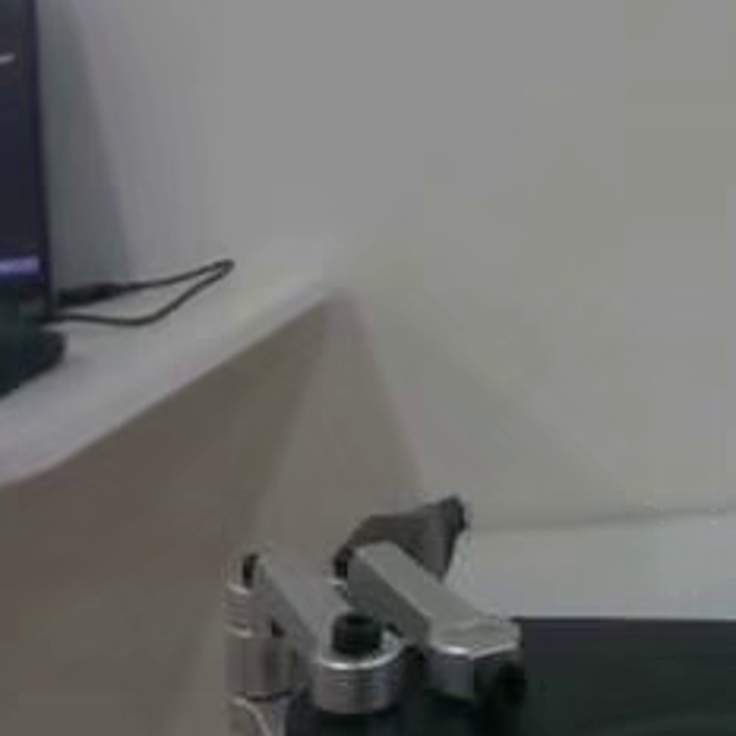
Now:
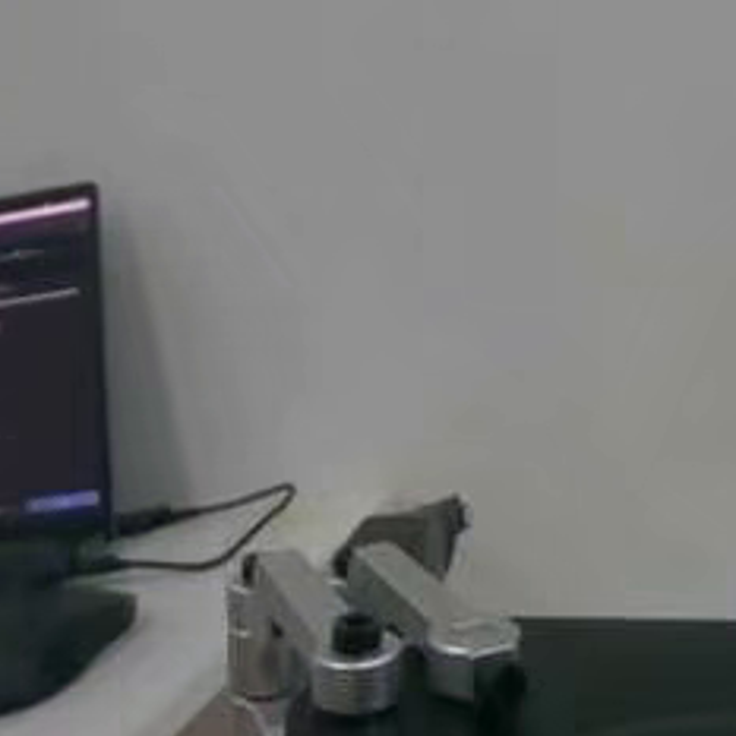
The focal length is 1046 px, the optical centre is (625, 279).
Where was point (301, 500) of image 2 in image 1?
[239, 274]
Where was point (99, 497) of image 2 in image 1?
[38, 264]
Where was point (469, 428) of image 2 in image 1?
[409, 210]
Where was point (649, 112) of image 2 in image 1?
out of view
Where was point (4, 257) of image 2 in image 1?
out of view
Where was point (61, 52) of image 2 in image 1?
out of view
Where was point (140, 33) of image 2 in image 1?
out of view
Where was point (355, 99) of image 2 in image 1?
out of view
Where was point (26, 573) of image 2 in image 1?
out of view
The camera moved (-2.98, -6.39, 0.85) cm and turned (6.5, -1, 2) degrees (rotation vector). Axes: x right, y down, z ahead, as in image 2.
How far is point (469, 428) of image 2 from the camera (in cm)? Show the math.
Same point in image 1: (409, 210)
Lens distortion: small
Without the rotation = (409, 210) rotated by (-6.5, 1, -2) degrees = (428, 336)
Shift in y = 336 - 428 = -92 px
Pixels from centre = 336 - 279 = 57 px
Depth = (focal length * move down - pixels from centre * move ahead) / shift = (1046 * (-6.39) - 57 * 0.85) / (-92) = (-6683.94 - 48.45) / (-92) = -6732.39 / (-92) = 73.2 cm
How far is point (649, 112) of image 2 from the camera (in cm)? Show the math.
Same point in image 1: out of view, so can't triangulate
Depth ≈ 71.0 cm
